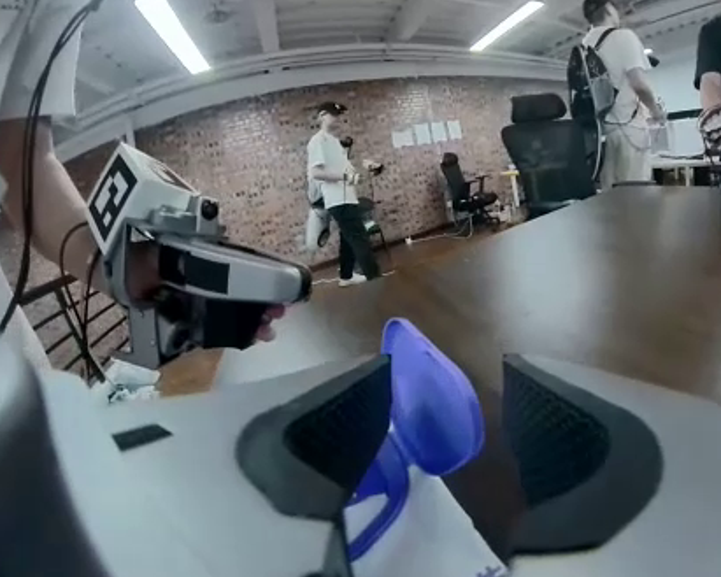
By my estimate, point (214, 181) is 3.07 m from the camera.
Measured from the camera, point (376, 20) is 2.24 m away.
The distance separating point (548, 49) and point (376, 20) is roughly 3.09 m.
From where the picture was taken, point (548, 49) is about 2.50 m away.
The image puts point (635, 109) at a depth of 0.67 m.
Point (276, 244) appears at a camera distance of 3.46 m.
